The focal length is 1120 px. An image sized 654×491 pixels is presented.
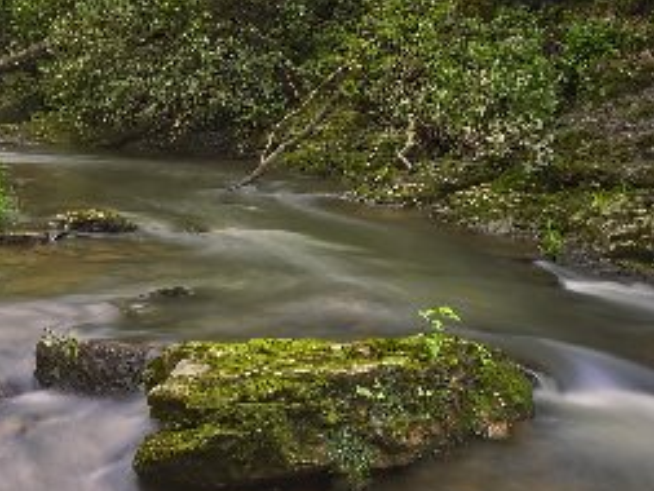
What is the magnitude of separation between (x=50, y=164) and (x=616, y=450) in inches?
550

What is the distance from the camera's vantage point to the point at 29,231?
11373mm

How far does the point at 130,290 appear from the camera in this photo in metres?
8.91

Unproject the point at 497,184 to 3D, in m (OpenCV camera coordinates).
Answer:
(1.91, -0.69, 12.81)

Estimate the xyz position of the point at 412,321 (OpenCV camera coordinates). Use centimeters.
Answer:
(61, 55, 813)

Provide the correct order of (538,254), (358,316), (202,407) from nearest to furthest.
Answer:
(202,407) → (358,316) → (538,254)

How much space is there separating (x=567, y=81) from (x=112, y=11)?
27.0ft

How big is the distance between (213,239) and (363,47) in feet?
21.2

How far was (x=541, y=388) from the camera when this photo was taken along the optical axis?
6848 millimetres

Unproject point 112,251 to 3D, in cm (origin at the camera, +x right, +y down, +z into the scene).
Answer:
(-206, 6, 1057)

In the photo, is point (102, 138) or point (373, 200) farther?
point (102, 138)

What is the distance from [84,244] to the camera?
10890 mm

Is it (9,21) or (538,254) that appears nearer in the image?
(538,254)

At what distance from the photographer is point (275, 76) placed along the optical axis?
18806 millimetres

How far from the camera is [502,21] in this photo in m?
15.9

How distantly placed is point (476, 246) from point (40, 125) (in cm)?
1485

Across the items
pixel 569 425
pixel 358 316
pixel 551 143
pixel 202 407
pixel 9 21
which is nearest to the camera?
pixel 202 407

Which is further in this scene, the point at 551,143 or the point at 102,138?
the point at 102,138

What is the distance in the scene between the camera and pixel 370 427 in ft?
17.5

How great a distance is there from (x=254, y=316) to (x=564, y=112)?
717cm

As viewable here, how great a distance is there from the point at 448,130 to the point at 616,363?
7.12m

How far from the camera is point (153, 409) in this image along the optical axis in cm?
544

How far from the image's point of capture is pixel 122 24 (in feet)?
62.1
